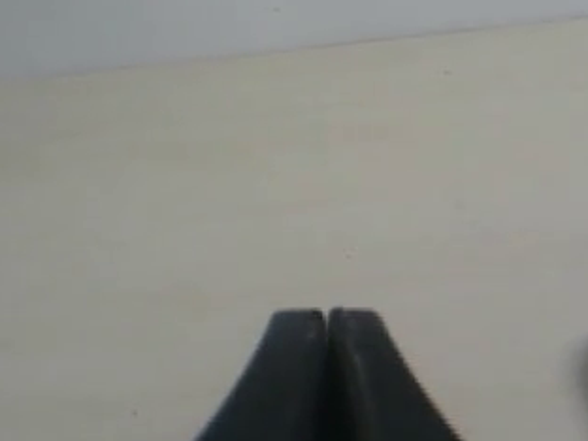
Distance of the surface at (477,121) from the lens? No need to be exact. Say it as you would aloud. Answer: Fifty-seven centimetres
For the log: distance between the surface at (536,2) and the surface at (570,134)? No need to be exact. Say it as you would aloud. Answer: Eighteen centimetres
Depth of the surface at (536,2) from the viewer? No need to be exact. Say it as you would aloud. Answer: Sixty-nine centimetres
